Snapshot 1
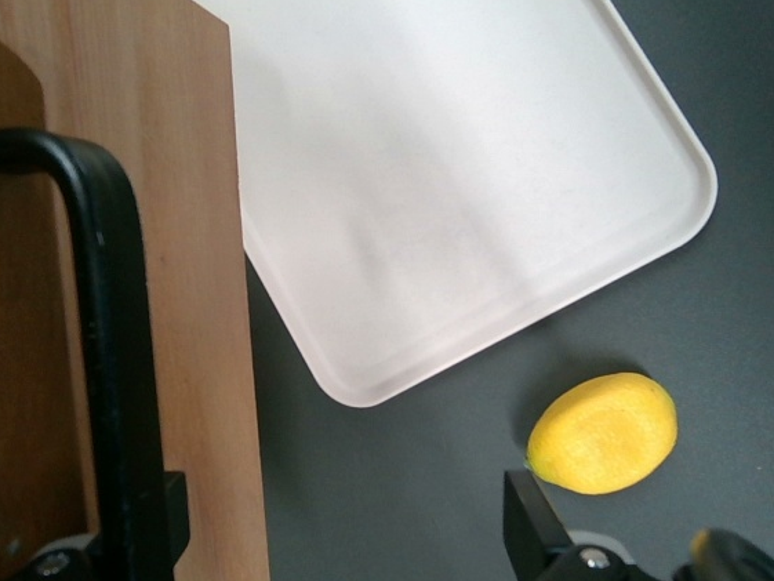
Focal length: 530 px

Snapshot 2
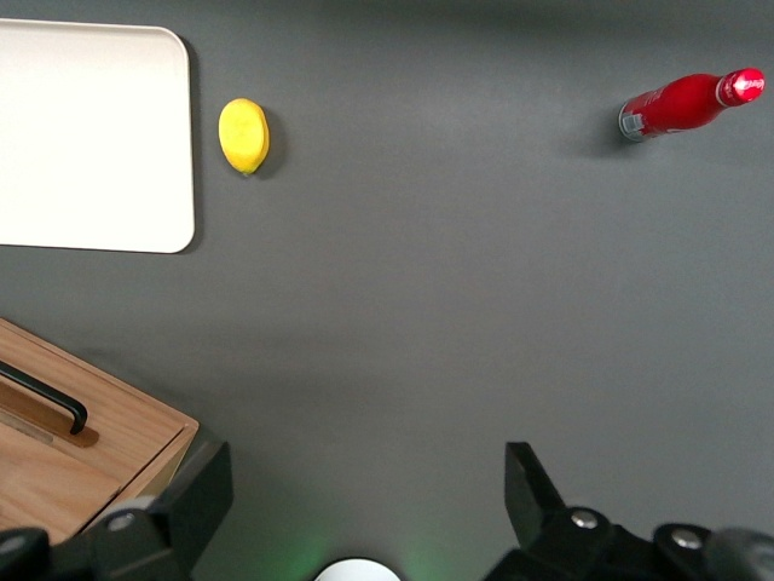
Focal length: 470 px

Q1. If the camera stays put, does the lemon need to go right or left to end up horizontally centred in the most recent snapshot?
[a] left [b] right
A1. b

